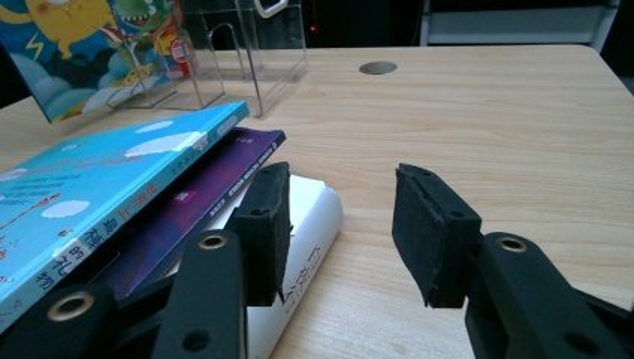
**How far off is the white book at [313, 217] from pixel [527, 160]?**
7.1 in

**What's the spatial distance between pixel [489, 241] and pixel [319, 17]?**
85.3 in

**Need the closer of pixel [102, 323] and the white book at [313, 217] to the camera.**
Pixel [102, 323]

**Less than 5 in from the camera: is that where pixel [527, 160] is?**
No

